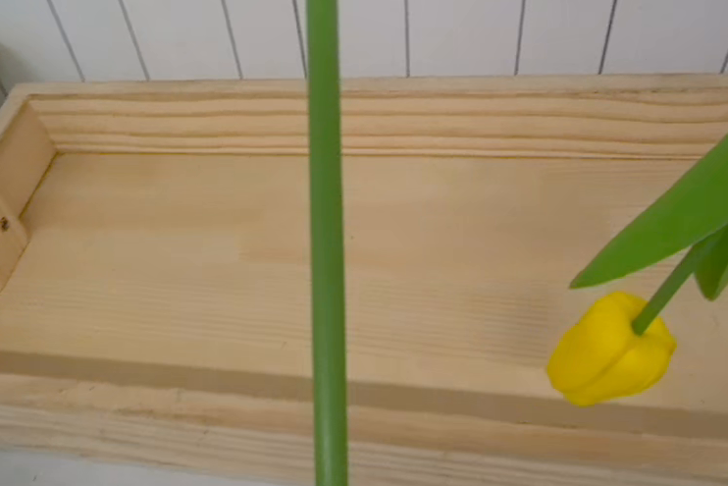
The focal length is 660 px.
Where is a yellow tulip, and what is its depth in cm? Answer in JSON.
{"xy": [604, 364], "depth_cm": 26.9}
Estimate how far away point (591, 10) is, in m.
0.431
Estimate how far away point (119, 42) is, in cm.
51.1
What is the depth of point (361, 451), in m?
0.288
